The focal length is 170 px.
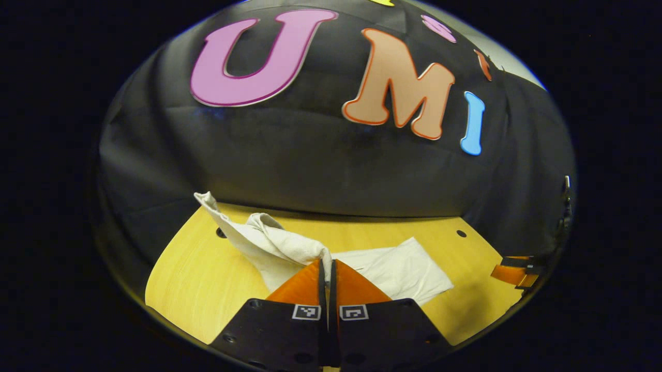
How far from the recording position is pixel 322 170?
14.62 inches

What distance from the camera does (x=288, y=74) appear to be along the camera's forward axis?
0.727ft

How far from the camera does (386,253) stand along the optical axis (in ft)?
1.129

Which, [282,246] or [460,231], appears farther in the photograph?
[460,231]

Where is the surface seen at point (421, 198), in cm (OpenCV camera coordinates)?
(28.8, 3.4, 46.8)

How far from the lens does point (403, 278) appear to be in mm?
270

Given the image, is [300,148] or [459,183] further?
[459,183]

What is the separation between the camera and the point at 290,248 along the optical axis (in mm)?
140

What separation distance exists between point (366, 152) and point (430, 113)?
19.8cm

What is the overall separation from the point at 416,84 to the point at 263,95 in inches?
12.33

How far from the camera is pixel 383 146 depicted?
1.138 feet

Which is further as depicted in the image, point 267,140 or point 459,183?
point 459,183

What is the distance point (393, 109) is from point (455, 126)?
20.9 cm

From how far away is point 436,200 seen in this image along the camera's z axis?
0.487 meters

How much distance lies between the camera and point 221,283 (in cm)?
21.3

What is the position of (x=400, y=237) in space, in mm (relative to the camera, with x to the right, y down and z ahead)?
(208, 163, 445)

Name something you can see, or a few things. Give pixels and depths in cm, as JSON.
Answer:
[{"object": "trousers", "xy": [269, 243], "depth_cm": 14.7}]

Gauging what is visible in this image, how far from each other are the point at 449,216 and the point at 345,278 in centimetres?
71.4
